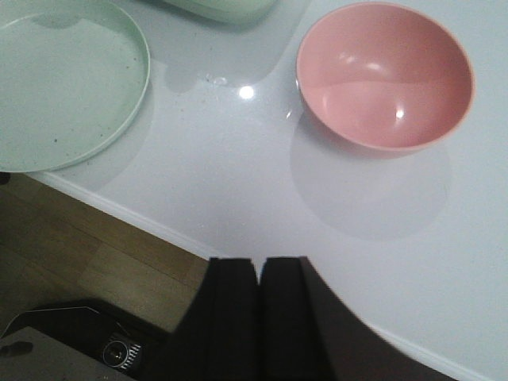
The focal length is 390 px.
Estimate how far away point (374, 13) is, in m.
0.325
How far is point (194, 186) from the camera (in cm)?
32.4
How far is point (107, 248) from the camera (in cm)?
107.7
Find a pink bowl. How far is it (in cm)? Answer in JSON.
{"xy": [385, 75], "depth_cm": 35.2}
